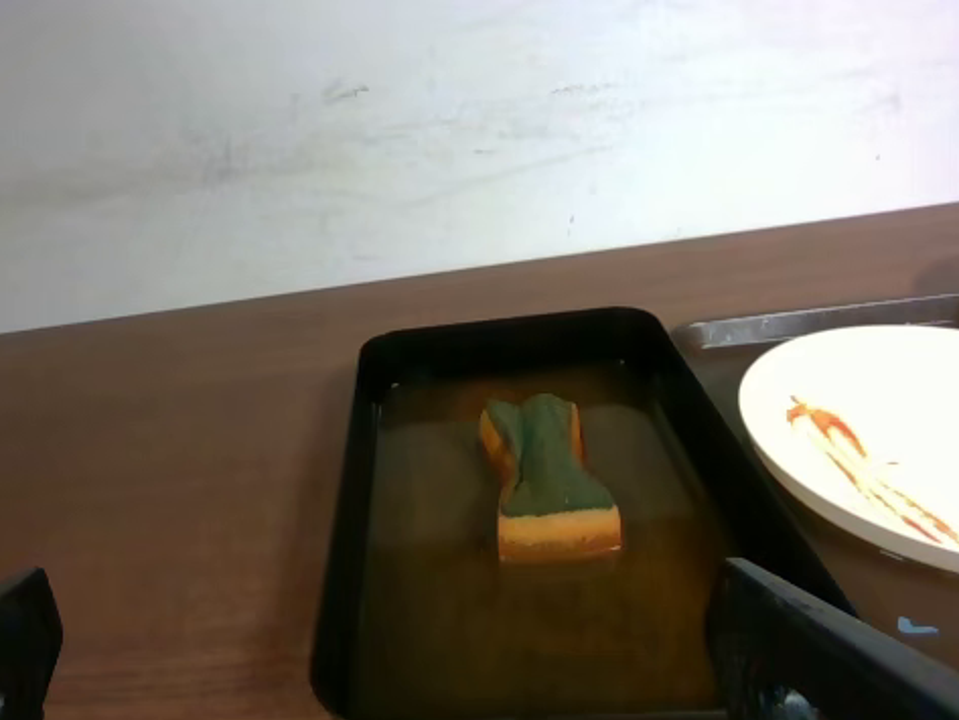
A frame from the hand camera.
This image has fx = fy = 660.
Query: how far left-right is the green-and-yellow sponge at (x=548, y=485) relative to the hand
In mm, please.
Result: 77 to the right
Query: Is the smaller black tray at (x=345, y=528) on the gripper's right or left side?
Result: left
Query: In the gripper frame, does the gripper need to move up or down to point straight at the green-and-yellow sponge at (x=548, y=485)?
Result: down
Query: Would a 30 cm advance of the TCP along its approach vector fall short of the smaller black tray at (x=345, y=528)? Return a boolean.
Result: False
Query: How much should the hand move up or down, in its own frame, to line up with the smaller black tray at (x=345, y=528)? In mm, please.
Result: 139 down
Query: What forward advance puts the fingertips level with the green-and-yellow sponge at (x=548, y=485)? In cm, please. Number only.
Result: 19
